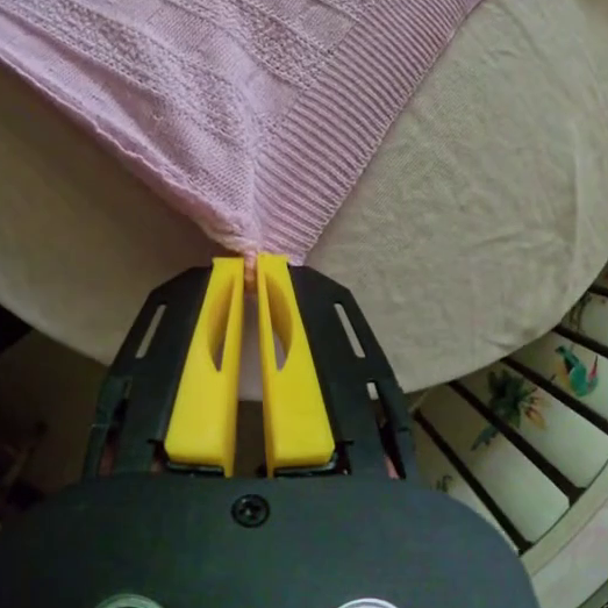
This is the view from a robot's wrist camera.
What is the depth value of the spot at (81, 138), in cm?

14.1

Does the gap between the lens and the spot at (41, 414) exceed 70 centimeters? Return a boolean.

true

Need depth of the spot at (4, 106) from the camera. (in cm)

11.8

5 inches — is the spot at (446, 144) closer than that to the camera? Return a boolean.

false

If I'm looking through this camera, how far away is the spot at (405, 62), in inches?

6.6

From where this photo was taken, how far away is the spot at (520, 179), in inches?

8.6

